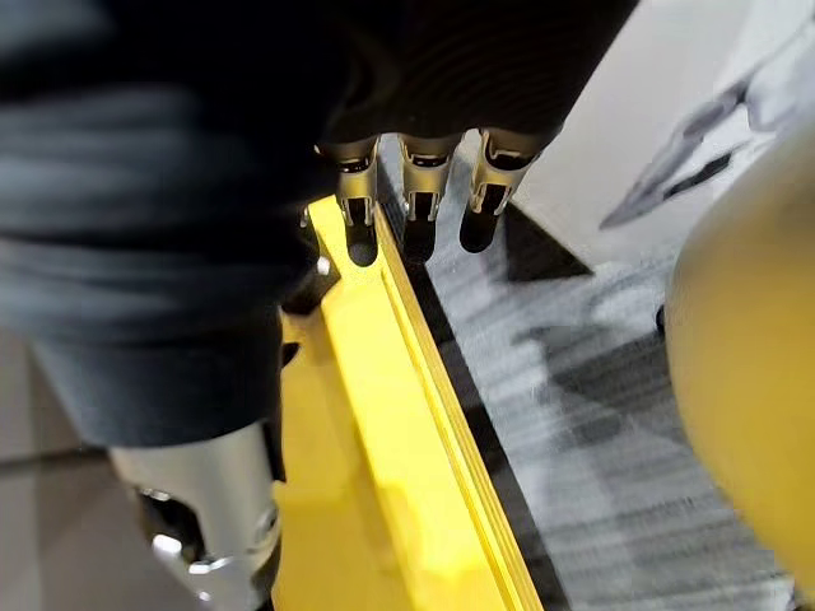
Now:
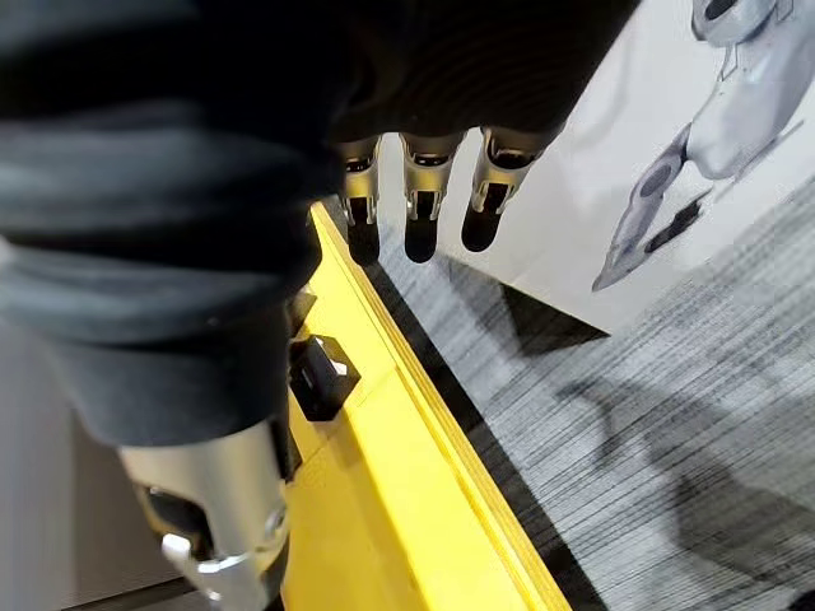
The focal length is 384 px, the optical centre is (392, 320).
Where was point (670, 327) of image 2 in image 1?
[656, 275]
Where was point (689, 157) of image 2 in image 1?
[746, 100]
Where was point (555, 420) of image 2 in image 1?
[522, 348]
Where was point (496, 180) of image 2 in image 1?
on the gripper
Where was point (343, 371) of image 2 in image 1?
[325, 269]
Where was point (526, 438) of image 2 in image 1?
[491, 360]
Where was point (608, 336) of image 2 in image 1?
[593, 275]
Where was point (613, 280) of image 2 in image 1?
[622, 220]
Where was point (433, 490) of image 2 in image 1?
[398, 395]
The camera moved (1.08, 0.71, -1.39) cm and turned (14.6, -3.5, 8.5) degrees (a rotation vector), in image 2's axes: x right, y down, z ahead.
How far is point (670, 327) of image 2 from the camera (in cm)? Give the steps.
Match in image 1: (656, 275)
Lens distortion: small
Corrected for the turn = (656, 275) rotated by (-14.6, 3.5, -8.5) degrees = (686, 331)
Disparity in x = 686 − 670 = 16 px
Pixels from centre = 686 − 392 = 294 px
Depth = (focal length × move right − pixels from centre × move ahead) ÷ disparity = (384 × 1.08 − 294 × (-1.39)) ÷ 16 = (414.72 − (-408.66)) ÷ 16 = 823.38 ÷ 16 = 51.5 cm
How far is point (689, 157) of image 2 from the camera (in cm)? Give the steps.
Match in image 1: (746, 100)
Lens distortion: too large to triangulate
Depth by eye ≈ 27.7 cm
